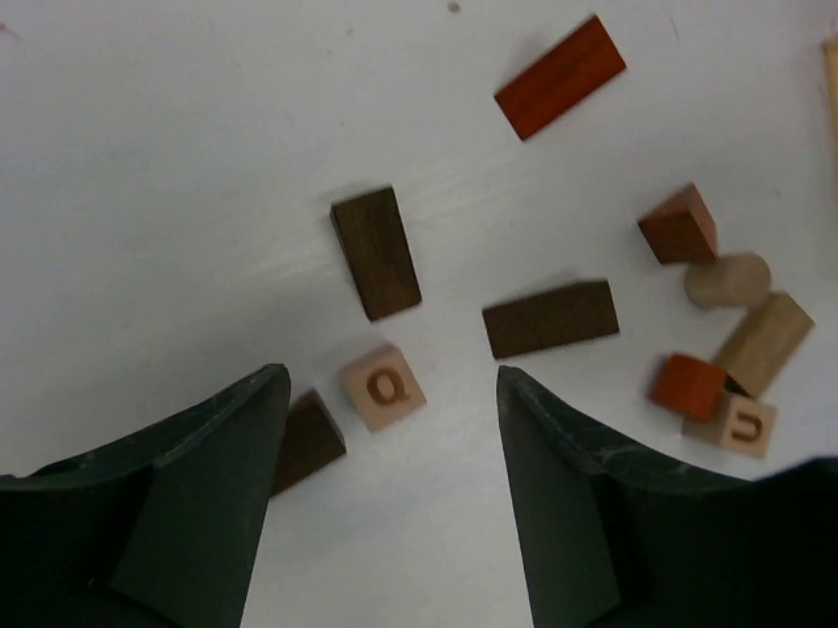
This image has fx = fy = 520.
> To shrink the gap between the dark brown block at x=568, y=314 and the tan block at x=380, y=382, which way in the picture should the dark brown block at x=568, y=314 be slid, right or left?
Left.
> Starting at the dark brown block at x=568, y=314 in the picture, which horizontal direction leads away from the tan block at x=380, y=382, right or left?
Right.
